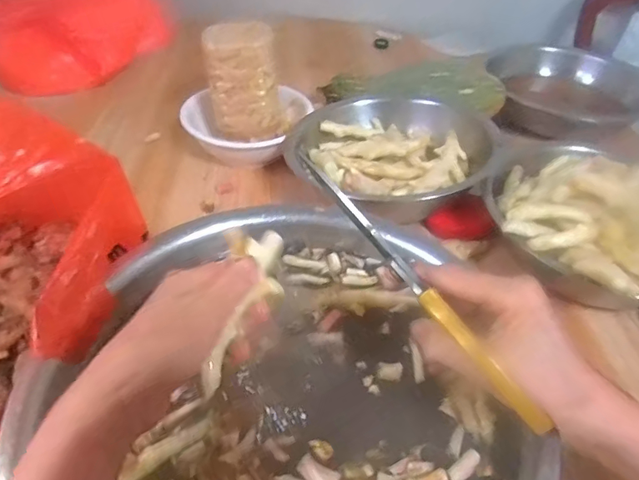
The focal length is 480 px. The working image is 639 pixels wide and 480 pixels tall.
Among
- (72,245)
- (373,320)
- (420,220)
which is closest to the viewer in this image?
(72,245)

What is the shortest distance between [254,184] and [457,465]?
471mm

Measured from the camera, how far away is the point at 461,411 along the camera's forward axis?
35.9 cm

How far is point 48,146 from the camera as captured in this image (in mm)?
313

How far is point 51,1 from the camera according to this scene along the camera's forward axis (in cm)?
80.5

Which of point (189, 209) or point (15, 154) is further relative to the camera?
point (189, 209)

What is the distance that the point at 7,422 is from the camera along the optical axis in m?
0.313

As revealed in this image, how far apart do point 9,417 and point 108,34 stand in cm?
79.0

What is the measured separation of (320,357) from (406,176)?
1.053 feet

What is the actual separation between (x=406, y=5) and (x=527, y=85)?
53.9 cm

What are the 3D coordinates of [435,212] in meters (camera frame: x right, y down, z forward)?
(0.150, -0.036, 0.624)

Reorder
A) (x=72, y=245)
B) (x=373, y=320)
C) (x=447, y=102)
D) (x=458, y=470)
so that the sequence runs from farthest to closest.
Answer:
1. (x=447, y=102)
2. (x=373, y=320)
3. (x=72, y=245)
4. (x=458, y=470)

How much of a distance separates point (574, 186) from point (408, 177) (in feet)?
0.653

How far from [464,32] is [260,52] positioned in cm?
81.4

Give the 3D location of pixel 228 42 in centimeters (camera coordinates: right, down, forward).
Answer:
(-12.5, -26.9, 65.7)

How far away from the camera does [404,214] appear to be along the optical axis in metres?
0.634

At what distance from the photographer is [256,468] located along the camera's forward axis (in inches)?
12.95

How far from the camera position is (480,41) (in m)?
1.222

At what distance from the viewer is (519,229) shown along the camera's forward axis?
50.4 centimetres

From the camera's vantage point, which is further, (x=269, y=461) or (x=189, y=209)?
(x=189, y=209)

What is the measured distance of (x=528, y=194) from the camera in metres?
0.546

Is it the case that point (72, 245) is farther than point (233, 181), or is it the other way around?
point (233, 181)

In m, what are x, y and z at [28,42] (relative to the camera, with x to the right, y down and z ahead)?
(-0.495, -0.336, 0.821)
